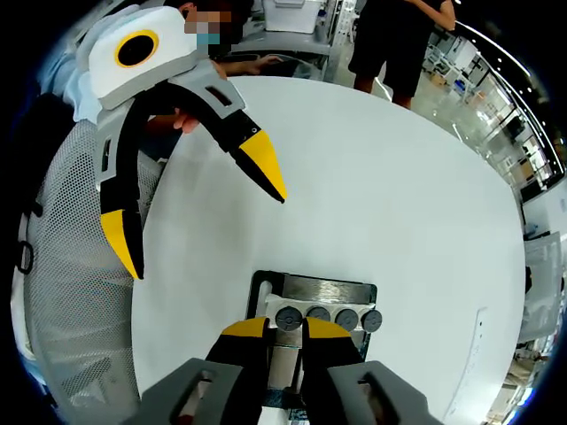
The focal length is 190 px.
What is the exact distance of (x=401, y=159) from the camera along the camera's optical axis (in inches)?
9.97

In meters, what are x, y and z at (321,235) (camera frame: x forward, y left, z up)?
(0.206, -0.039, -0.011)

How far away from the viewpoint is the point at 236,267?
189 mm

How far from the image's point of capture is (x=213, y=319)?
0.170 m

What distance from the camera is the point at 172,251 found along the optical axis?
18.8 cm

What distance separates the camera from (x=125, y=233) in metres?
0.083

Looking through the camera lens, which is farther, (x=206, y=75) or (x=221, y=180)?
(x=221, y=180)

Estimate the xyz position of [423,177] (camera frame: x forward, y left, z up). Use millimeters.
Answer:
(248, -235, 83)

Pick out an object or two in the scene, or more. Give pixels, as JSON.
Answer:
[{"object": "dark rubber stopper", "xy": [318, 313]}]

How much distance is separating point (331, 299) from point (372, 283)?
0.081m

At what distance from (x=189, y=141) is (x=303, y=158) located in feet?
0.573

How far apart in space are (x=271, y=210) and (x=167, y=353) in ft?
0.715

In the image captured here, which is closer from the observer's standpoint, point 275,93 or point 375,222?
point 375,222

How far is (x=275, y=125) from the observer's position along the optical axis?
252 millimetres

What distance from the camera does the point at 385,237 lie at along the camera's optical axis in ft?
0.691

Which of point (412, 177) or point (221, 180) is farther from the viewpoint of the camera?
point (412, 177)

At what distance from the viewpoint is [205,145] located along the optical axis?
0.234 meters

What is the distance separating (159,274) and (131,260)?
11.0 centimetres
